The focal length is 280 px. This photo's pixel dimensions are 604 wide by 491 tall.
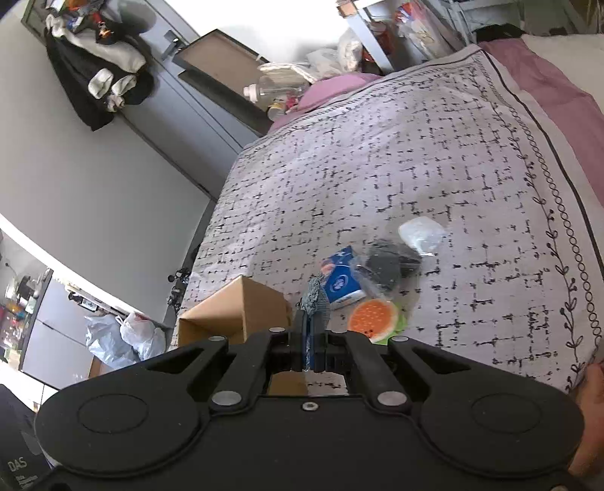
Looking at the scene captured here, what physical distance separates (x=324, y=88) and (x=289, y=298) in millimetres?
625

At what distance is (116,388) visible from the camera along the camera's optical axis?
50 millimetres

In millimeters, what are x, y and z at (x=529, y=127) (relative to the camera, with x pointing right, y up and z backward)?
(322, 179, -291)

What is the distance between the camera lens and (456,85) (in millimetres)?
421

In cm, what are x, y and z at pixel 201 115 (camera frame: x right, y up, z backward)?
(-56.9, 69.5, -127.7)

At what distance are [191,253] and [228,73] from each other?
1.053 meters

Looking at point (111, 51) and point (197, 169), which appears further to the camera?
point (197, 169)

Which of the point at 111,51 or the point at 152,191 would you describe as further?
the point at 152,191

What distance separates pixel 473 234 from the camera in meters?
0.280

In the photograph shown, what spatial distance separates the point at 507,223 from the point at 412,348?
269 mm

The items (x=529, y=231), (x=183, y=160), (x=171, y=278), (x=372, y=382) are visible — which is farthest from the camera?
(x=183, y=160)

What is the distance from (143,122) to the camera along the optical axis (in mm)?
1314

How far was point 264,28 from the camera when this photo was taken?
2.858 feet

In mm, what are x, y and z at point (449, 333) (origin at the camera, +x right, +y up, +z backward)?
(136, -82, -243)

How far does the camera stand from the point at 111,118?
3.818ft

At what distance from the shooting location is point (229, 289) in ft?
1.144

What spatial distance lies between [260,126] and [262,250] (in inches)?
22.54

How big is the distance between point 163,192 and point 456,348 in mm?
1689

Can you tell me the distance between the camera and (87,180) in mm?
1078

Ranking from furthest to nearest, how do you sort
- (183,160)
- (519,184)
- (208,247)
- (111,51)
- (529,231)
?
(183,160)
(111,51)
(208,247)
(519,184)
(529,231)

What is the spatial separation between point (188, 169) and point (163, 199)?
0.261 m

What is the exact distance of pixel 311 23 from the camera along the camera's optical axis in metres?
0.837

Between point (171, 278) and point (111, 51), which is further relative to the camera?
point (171, 278)
